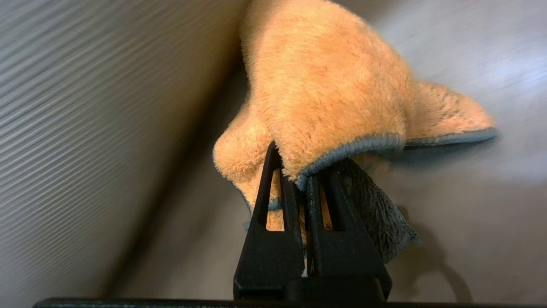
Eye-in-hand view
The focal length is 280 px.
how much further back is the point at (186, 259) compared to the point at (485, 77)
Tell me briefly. Roughly 4.8 in.
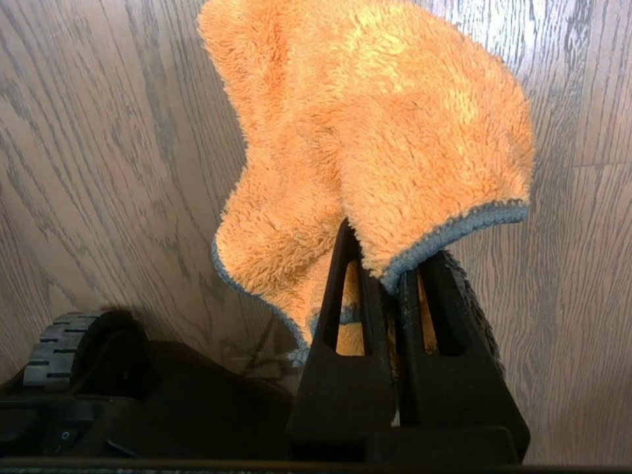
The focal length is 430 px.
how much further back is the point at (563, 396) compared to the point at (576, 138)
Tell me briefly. Roughly 5.0 in.
